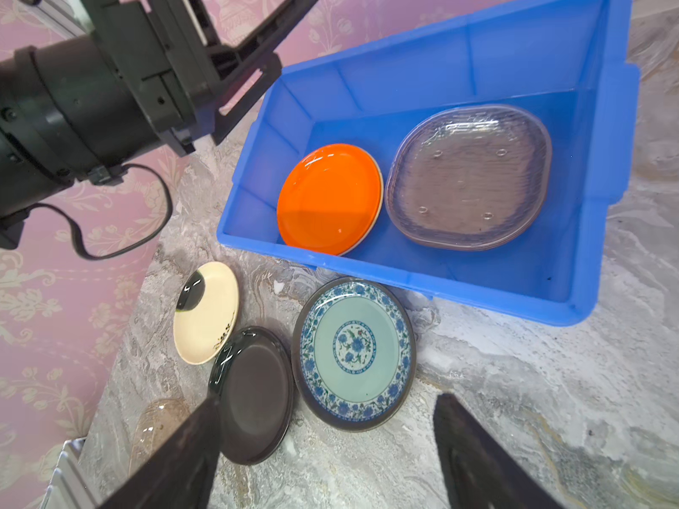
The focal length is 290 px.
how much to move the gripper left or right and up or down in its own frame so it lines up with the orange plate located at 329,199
0.2 inches right / 1.1 inches down
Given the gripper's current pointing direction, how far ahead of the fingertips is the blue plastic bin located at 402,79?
around 12.8 inches
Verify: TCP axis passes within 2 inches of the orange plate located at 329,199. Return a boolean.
true
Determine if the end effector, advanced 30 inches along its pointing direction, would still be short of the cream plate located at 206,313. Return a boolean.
false
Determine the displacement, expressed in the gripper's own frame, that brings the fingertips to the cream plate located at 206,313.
7.8 inches left / 8.4 inches down / 12.5 inches forward
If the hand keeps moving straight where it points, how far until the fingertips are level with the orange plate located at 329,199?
around 12.4 inches
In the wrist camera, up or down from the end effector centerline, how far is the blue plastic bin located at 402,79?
4.1 inches up
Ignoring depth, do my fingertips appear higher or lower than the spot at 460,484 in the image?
higher
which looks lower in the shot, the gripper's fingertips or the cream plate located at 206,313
the gripper's fingertips
